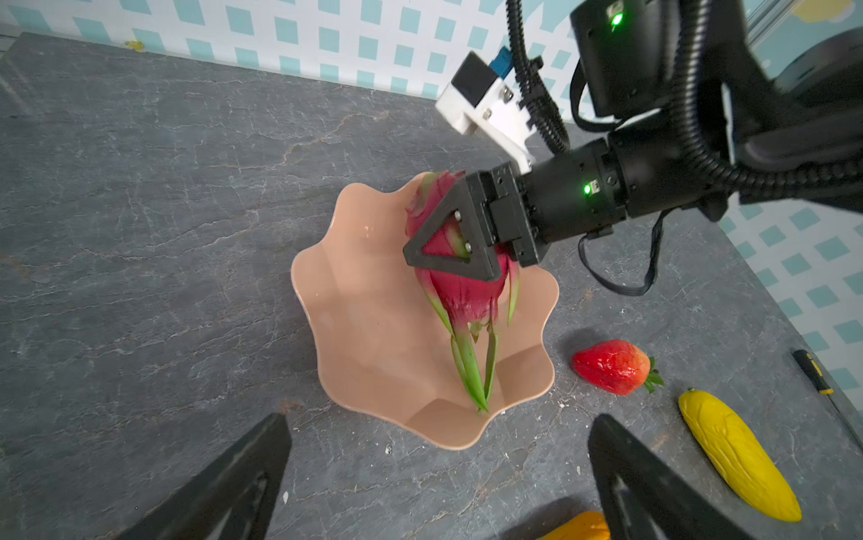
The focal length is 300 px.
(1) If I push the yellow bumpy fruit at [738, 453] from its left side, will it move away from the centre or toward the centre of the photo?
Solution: away from the centre
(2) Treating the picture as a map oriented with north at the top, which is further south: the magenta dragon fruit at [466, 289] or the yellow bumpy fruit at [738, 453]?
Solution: the yellow bumpy fruit
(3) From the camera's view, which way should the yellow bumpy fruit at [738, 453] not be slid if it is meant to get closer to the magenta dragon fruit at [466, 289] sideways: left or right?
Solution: right
